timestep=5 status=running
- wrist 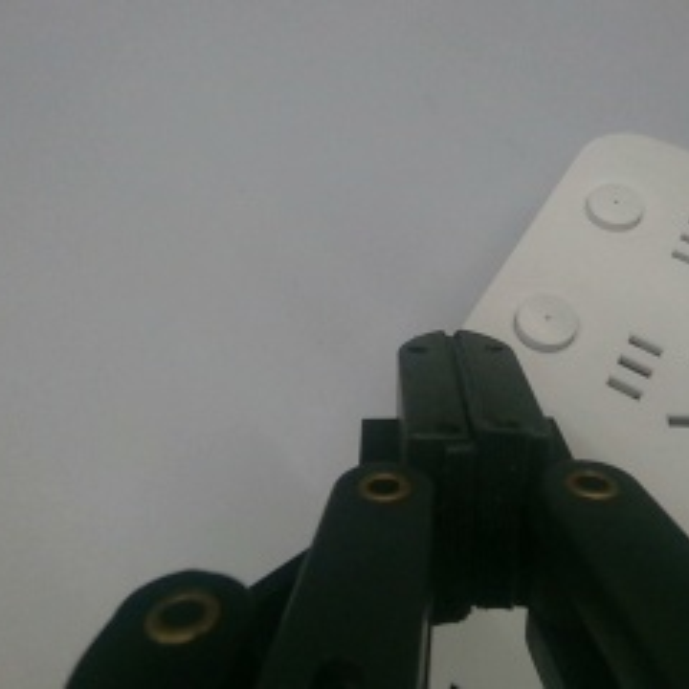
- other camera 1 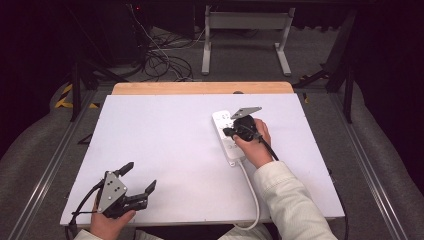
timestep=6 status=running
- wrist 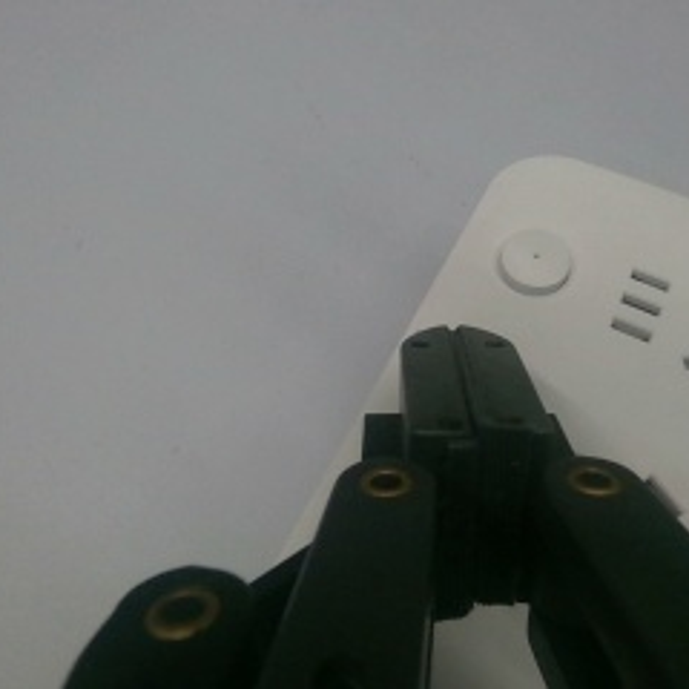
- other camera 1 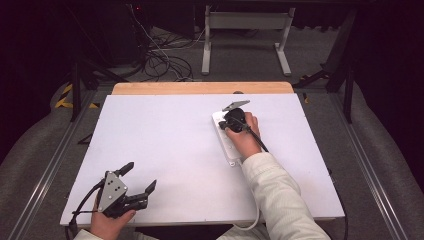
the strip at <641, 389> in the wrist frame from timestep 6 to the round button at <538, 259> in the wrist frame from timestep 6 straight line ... 3.2 cm
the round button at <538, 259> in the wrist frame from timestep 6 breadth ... 1.4 cm
